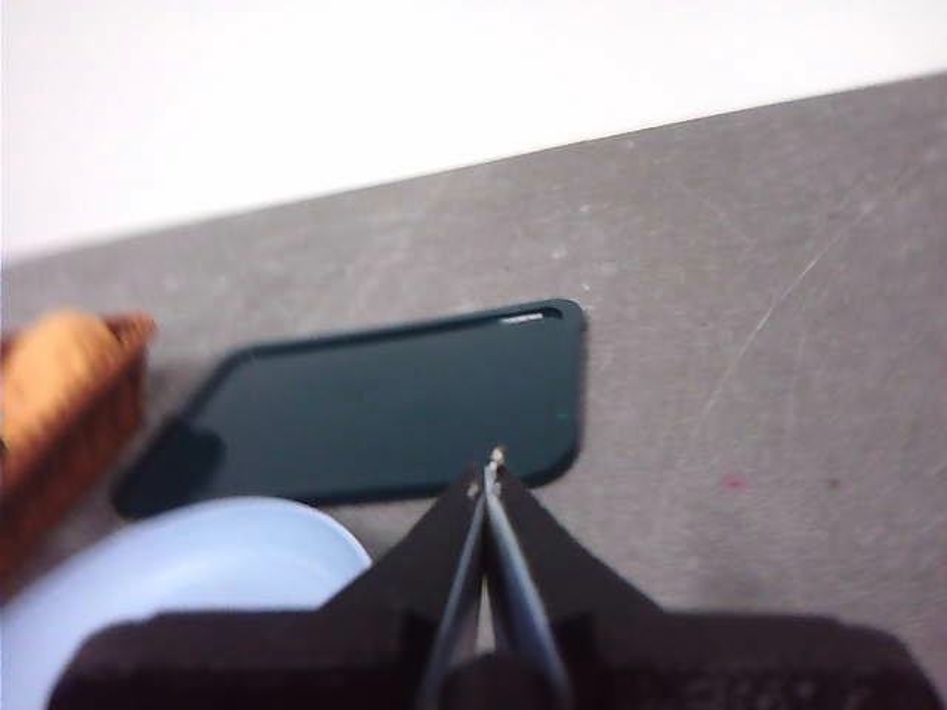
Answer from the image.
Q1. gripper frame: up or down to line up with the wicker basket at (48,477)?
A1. down

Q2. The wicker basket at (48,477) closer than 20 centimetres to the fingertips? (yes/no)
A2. no

